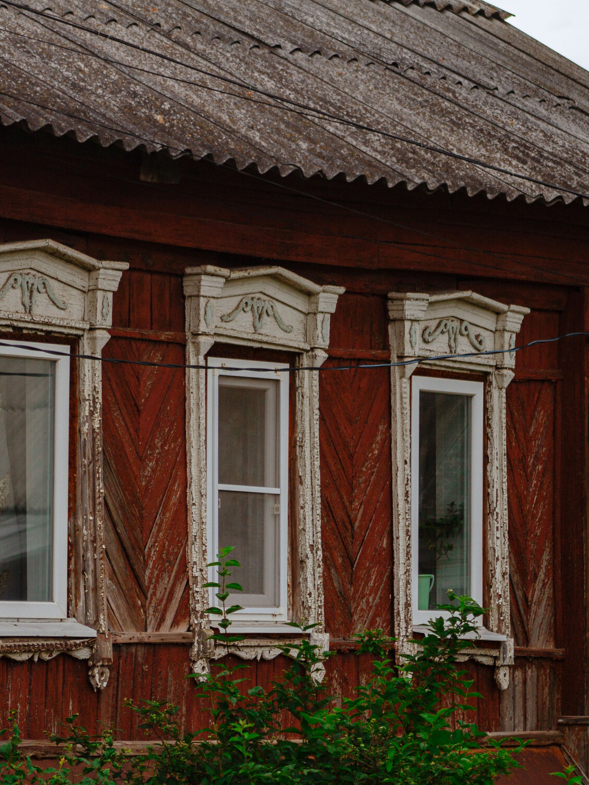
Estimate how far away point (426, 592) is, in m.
19.984
